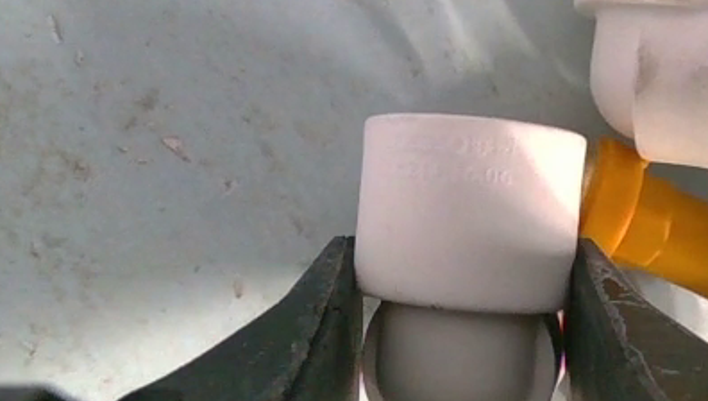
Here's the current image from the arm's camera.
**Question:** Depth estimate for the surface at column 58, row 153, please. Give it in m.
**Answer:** 0.140 meters

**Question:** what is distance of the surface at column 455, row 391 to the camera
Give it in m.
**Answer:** 0.116 meters

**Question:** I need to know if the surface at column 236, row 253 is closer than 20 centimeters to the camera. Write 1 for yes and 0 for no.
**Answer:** 1

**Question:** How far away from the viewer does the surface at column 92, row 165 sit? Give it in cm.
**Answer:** 14.1 centimeters

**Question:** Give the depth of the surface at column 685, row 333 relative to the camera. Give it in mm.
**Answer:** 94 millimeters

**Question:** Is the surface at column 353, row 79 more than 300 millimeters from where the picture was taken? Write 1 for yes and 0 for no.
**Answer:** 0

